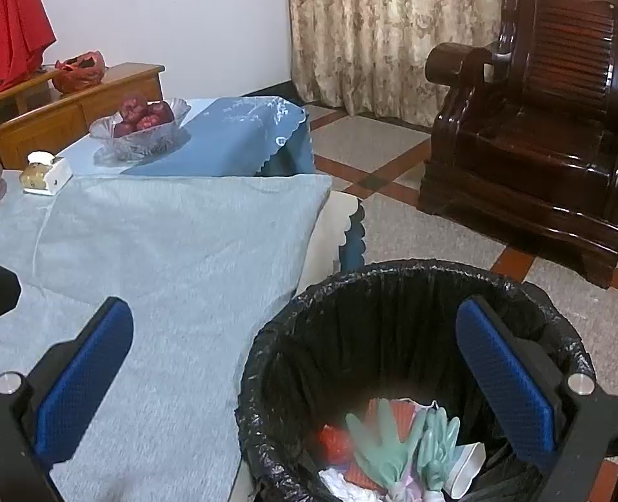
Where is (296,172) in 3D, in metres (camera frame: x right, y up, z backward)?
(-0.041, 0.259, -1.296)

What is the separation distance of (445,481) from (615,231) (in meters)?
0.961

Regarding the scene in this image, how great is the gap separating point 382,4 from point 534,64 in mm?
1006

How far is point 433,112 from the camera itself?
2.099 meters

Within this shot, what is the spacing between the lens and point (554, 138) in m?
1.138

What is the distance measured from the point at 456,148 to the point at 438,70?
0.883 feet

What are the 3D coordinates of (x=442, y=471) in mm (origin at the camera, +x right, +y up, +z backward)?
(168, -286, -427)

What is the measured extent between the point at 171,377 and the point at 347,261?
376 mm

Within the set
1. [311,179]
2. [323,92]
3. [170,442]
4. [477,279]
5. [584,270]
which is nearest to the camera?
[170,442]

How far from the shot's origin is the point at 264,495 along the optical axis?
0.939 feet

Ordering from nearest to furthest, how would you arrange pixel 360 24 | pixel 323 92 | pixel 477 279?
pixel 477 279 < pixel 360 24 < pixel 323 92

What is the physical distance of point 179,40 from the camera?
1.907 metres

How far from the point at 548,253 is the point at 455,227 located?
1.198 ft

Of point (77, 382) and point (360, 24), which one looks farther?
point (360, 24)

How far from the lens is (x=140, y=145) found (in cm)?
82.3

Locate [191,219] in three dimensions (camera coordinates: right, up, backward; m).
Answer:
(-0.191, 0.050, -0.627)

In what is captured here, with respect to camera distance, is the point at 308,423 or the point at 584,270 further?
the point at 584,270

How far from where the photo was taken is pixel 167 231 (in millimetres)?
607

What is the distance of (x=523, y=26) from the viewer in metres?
1.318

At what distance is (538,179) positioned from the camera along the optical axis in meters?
1.071

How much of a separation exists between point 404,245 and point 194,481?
3.735 feet

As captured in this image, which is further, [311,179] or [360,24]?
[360,24]

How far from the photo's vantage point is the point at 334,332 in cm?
45.9
